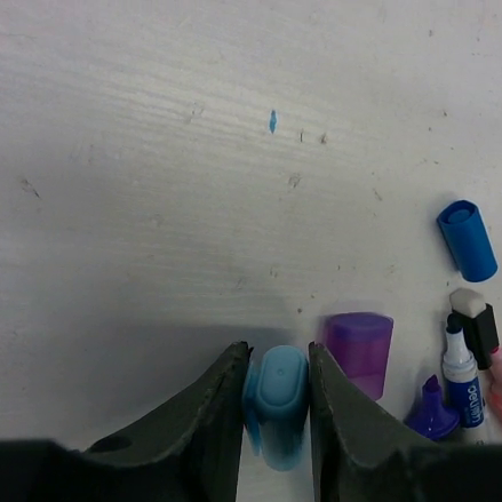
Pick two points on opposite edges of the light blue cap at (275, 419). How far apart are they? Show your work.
True span ≈ 3.8 cm
Endpoints: (275, 347), (275, 469)
Span in the image = 469 - 347 = 122 px
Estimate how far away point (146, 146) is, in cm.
12.1
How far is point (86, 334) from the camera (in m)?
0.13
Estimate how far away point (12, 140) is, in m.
0.11
